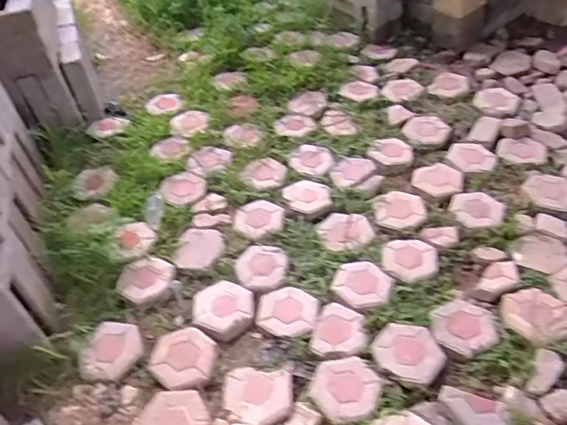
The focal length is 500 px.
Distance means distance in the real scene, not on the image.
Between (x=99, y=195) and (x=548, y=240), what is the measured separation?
71.76 inches

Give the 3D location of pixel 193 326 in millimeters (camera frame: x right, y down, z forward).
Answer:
(-297, 380, 1655)

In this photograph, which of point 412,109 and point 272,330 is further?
point 412,109

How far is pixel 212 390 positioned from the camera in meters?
1.579

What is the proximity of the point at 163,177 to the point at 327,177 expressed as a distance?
710 mm

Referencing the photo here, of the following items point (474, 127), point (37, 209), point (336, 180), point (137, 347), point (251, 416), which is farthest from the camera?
point (474, 127)

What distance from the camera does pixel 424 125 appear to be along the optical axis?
242.7 cm

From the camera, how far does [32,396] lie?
156.1cm

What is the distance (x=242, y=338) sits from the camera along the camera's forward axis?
1662 millimetres

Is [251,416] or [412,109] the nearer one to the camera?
[251,416]

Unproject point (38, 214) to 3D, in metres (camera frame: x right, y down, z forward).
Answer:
(-0.916, 0.008, 1.876)

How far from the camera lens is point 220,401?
1.513 metres

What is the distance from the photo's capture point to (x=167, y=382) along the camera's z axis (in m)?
1.545

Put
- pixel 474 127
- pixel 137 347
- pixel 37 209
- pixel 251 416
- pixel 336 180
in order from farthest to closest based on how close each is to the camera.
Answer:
pixel 474 127 > pixel 336 180 > pixel 37 209 > pixel 137 347 > pixel 251 416

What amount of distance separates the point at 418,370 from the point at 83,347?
106.1 centimetres

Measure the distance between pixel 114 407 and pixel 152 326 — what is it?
0.923ft

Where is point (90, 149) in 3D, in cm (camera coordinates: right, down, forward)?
(-87.1, -28.6, 226.1)

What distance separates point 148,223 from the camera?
6.573 ft

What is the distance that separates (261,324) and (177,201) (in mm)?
706

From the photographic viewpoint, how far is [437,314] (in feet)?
5.376

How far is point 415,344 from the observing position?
1.569 metres

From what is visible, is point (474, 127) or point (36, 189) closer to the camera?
point (36, 189)

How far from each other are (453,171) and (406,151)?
0.234 m
